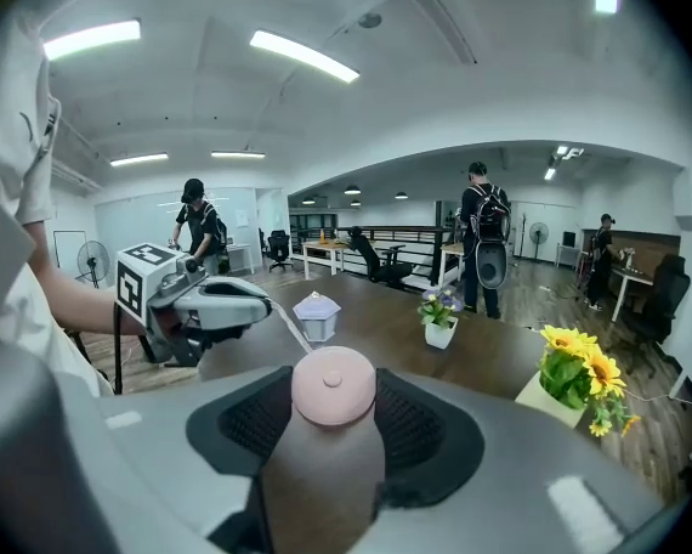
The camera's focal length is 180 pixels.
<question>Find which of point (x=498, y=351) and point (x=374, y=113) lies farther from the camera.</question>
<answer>point (x=374, y=113)</answer>
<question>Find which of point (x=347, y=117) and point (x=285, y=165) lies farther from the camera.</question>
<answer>point (x=285, y=165)</answer>
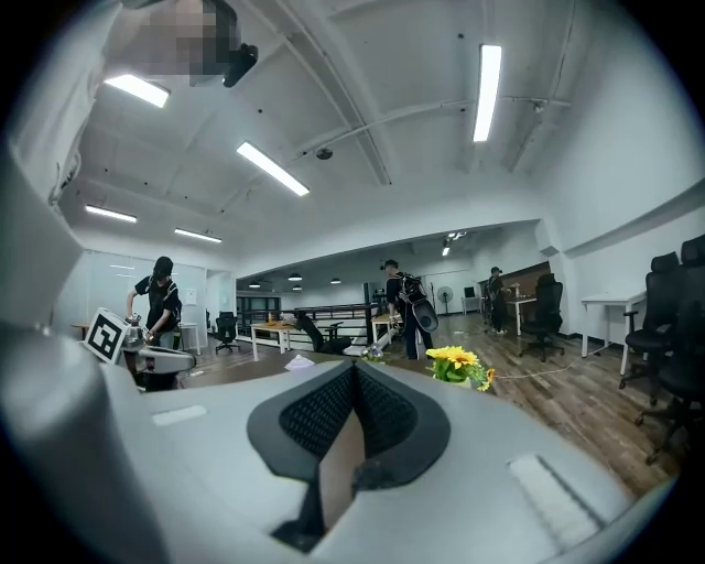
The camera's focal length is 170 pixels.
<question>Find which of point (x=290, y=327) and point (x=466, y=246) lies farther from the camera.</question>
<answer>point (x=466, y=246)</answer>
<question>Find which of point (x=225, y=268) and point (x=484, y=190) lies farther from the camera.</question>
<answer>point (x=225, y=268)</answer>
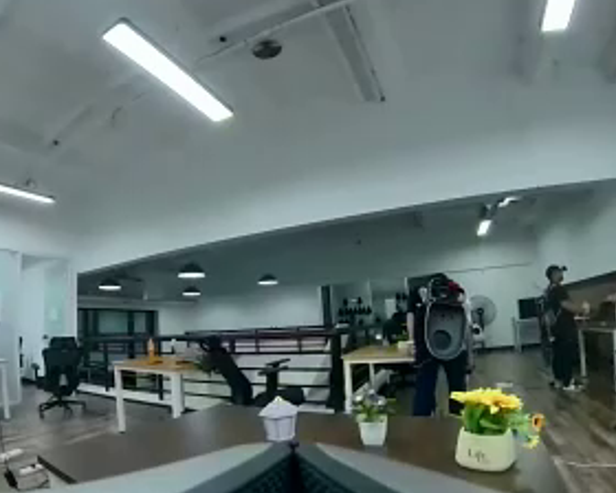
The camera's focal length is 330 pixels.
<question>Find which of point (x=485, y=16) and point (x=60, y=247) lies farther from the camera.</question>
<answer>point (x=60, y=247)</answer>
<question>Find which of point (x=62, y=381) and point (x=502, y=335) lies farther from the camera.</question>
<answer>point (x=502, y=335)</answer>
